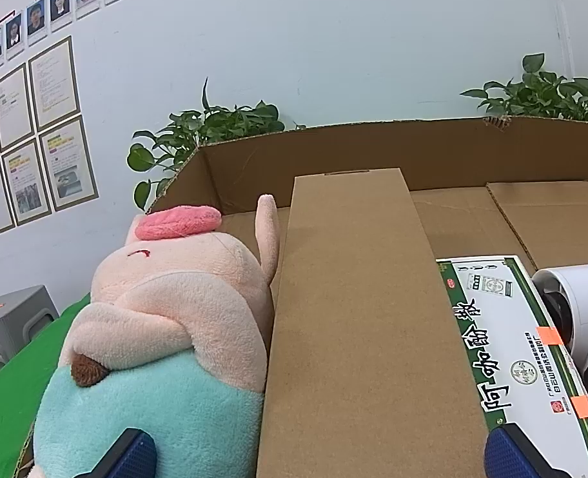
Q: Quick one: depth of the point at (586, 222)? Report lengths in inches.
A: About 11.4 in from the camera.
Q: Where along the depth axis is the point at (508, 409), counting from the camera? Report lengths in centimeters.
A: I'd estimate 13.8 cm.
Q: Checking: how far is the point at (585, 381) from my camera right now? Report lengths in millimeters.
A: It's 152 mm away.
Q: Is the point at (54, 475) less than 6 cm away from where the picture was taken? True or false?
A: False
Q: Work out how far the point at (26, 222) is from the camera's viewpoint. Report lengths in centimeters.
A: It's roughly 128.2 cm from the lens.
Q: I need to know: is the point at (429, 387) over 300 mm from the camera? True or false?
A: False
